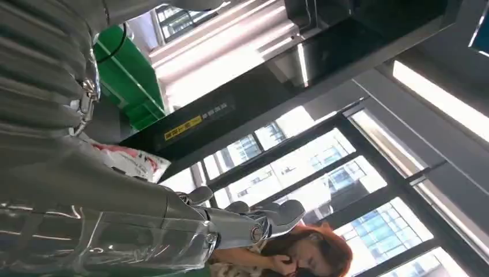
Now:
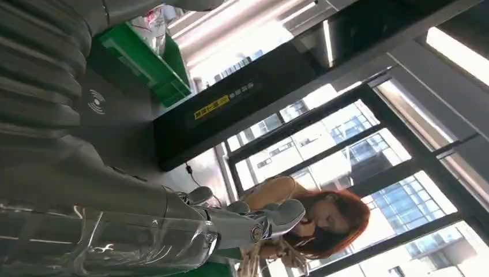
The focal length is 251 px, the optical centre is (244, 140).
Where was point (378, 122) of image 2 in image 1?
[354, 150]
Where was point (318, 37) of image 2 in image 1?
[292, 59]
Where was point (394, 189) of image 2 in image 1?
[373, 217]
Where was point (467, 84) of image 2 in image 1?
[431, 115]
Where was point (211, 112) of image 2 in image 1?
[183, 132]
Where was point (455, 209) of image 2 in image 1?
[431, 236]
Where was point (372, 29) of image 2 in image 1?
[344, 53]
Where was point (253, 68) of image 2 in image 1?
[226, 89]
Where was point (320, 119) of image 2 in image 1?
[299, 147]
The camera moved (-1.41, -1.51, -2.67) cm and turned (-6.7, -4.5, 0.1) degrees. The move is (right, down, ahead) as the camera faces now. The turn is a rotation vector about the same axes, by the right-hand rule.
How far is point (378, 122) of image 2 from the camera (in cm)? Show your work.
In image 1: (354, 150)
Lens distortion: small
With the camera's turn undone = (354, 150) rotated by (6.7, 4.5, -0.1) degrees = (379, 120)
Disparity in y = 120 − 122 = -2 px, too small to triangulate
Depth ≈ 303.6 cm
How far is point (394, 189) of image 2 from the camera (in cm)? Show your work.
In image 1: (373, 217)
Lens distortion: small
With the camera's turn undone = (373, 217) rotated by (6.7, 4.5, -0.1) degrees = (395, 188)
Disparity in x = 395 − 394 = 1 px, too small to triangulate
Depth ≈ 259.9 cm
